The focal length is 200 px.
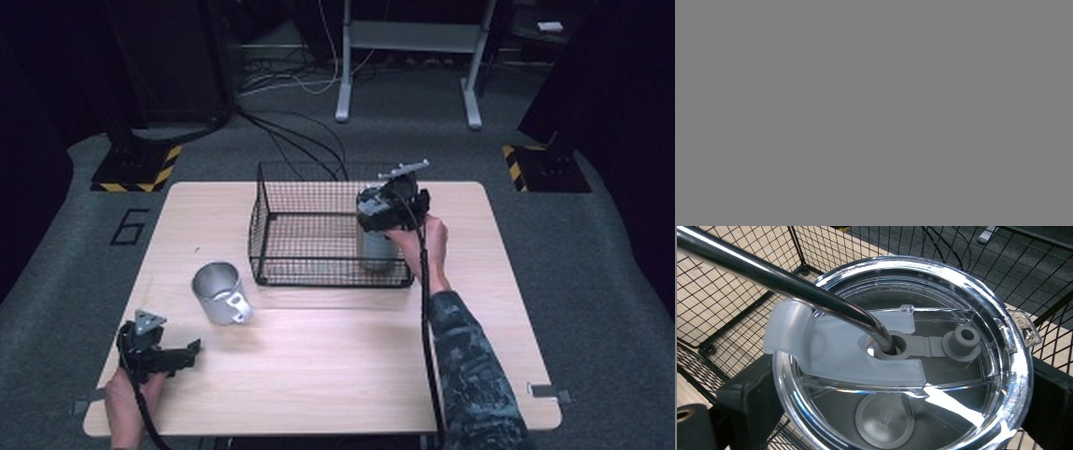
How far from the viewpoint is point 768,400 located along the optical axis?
0.07 meters

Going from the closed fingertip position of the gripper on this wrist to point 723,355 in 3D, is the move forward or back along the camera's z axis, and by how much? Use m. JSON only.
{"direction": "forward", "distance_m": 0.153}

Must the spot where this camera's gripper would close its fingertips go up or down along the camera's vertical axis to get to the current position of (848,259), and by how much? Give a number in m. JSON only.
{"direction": "up", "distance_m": 0.147}

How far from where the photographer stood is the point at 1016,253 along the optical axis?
1.35 m

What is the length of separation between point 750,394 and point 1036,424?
0.09m

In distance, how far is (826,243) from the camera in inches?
15.04

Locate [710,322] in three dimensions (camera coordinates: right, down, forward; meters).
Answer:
(-0.236, -0.022, 0.289)

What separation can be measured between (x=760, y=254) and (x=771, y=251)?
2.0cm

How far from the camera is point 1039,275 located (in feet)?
4.15

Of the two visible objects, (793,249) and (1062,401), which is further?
(793,249)

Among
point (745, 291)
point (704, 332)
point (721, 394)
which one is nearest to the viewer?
point (721, 394)

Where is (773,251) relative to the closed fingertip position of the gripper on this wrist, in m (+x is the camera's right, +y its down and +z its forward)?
(-0.189, -0.160, 0.247)

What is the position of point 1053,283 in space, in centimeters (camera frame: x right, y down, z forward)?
(109.7, -33.3, 123.4)

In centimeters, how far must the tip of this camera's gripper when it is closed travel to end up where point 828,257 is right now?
30.5

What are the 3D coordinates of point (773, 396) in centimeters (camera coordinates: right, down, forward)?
(-3.4, 2.0, 6.9)

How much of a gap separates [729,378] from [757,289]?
0.483 feet

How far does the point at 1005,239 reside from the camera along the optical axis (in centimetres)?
141.0

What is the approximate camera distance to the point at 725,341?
27.6cm

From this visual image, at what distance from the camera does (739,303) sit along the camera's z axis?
0.31 metres

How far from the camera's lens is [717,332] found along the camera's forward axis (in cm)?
28.1

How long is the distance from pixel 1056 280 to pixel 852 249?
1471mm

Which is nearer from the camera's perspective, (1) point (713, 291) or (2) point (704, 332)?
(2) point (704, 332)

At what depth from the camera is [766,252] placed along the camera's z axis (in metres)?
0.36

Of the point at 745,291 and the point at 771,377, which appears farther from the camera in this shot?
the point at 745,291

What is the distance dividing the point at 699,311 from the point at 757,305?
0.09 metres

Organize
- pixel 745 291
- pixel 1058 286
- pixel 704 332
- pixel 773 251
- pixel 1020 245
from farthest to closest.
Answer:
1. pixel 1020 245
2. pixel 1058 286
3. pixel 773 251
4. pixel 745 291
5. pixel 704 332

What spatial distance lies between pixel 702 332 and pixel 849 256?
0.840 ft
